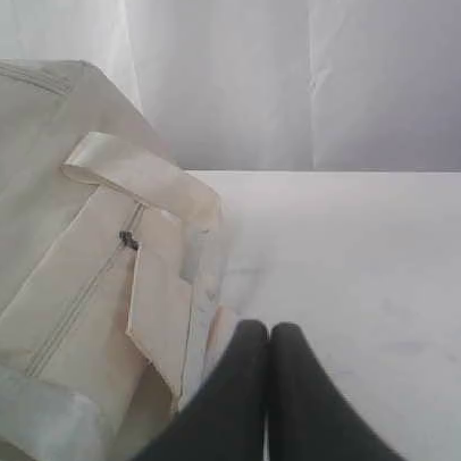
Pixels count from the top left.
Of the two upright gridlines in a rule-of-thirds overlay, which one, left or right, is more distant from the main zipper near column 41, row 355? Format: JSON
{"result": "right"}
If the shiny cream webbing strap near column 49, row 421 were pushed to the right in the image, would it end up nearer the photo's centre? Format: JSON
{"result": "yes"}
